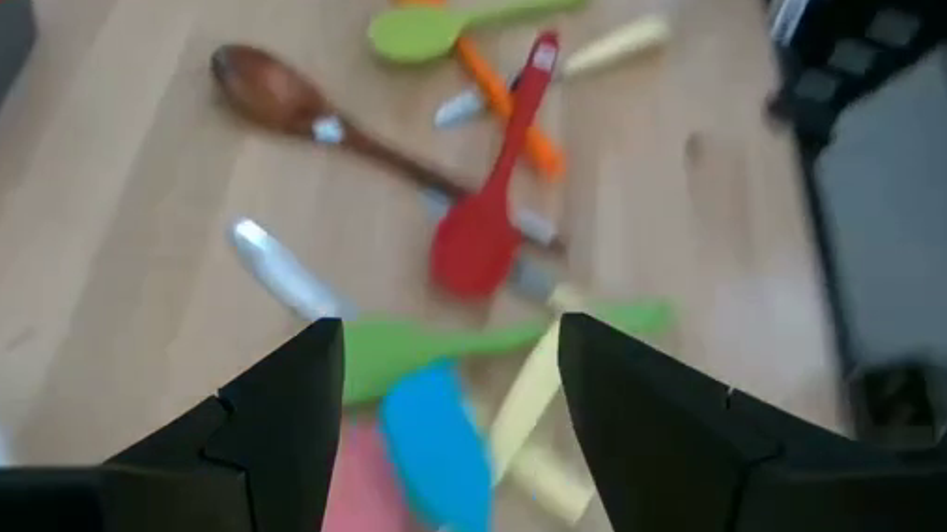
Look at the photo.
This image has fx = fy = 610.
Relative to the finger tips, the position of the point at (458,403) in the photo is lower.
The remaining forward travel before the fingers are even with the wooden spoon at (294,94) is 24.7 cm.
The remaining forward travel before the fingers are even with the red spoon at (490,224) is 20.7 cm.
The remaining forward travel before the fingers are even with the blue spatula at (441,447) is 10.6 cm.
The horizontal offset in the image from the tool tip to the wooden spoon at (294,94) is 6.5 cm to the left.
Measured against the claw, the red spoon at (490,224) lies right.
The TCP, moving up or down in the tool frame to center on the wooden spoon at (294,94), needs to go 1.1 cm up.
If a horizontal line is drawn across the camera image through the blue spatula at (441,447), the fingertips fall above it.
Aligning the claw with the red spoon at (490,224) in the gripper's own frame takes 4.1 cm to the right and 5.2 cm down.
